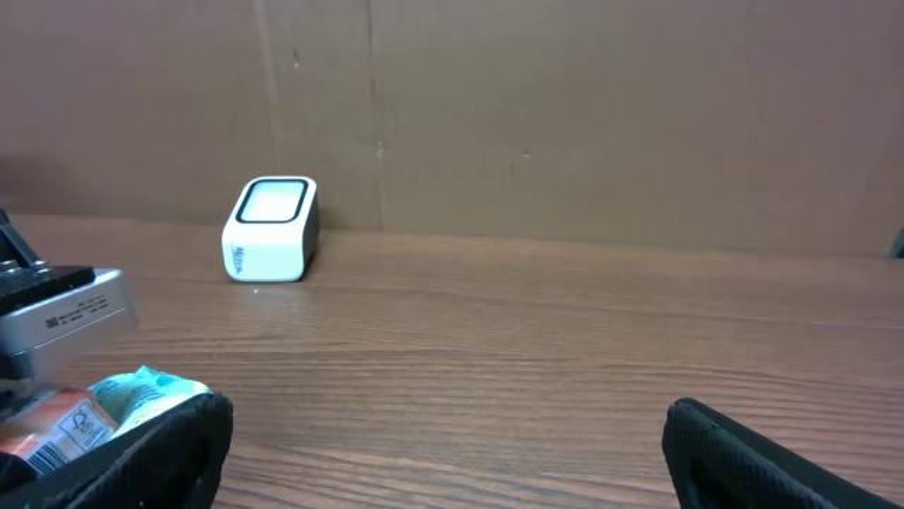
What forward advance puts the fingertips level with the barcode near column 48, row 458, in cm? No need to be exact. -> about 4 cm
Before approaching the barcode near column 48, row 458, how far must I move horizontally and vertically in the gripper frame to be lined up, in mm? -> left: 138 mm; down: 59 mm
